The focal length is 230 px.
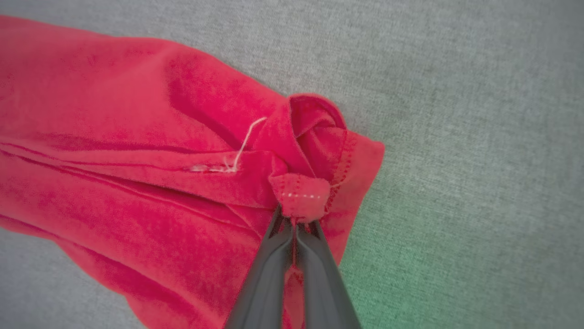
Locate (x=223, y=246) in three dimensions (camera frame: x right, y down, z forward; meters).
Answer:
(-0.032, 0.030, 0.104)

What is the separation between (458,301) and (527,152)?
0.08m

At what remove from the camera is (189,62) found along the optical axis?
106 mm

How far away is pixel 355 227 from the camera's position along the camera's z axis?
0.352 ft

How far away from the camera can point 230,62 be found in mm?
124

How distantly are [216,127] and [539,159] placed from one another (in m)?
0.15

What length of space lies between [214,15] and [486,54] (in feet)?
0.48

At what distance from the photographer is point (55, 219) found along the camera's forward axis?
11.2cm

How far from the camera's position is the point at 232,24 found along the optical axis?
0.416 feet

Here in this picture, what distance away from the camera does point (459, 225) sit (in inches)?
3.98

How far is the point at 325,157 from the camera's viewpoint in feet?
0.31

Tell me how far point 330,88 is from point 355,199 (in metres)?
0.06

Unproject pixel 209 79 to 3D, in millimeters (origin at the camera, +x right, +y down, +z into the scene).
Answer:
(-39, -48, 105)

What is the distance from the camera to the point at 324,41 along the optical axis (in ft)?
0.39

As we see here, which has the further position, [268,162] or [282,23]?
[282,23]

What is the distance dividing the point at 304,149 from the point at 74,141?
124 mm

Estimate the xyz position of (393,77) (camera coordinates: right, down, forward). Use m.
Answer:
(0.051, -0.052, 0.111)

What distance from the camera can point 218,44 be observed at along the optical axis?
0.415 feet

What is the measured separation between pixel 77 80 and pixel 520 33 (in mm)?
238
